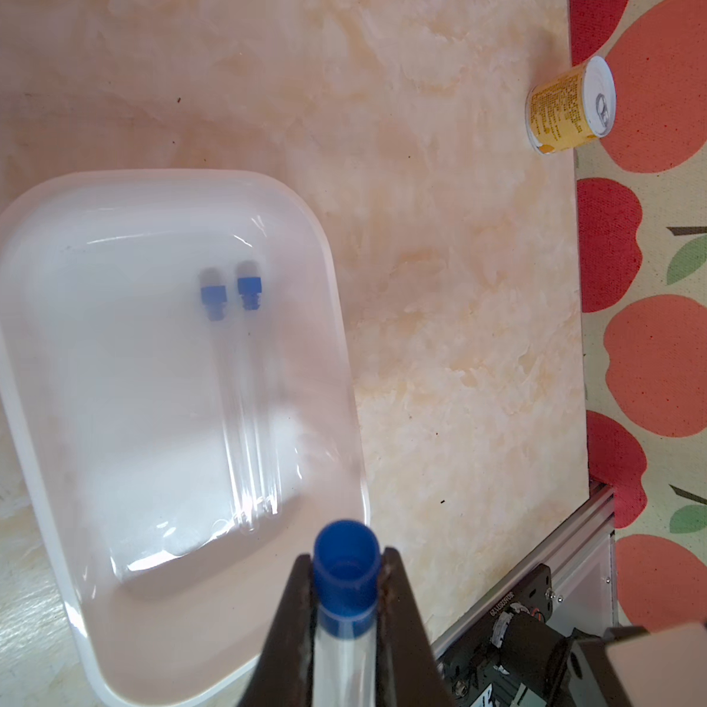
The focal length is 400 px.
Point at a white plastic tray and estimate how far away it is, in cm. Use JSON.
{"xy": [103, 248], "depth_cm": 22.3}
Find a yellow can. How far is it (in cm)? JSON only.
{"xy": [571, 106], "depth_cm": 41.7}
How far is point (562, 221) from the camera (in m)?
0.51
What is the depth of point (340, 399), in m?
0.25
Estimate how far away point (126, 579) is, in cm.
23.7
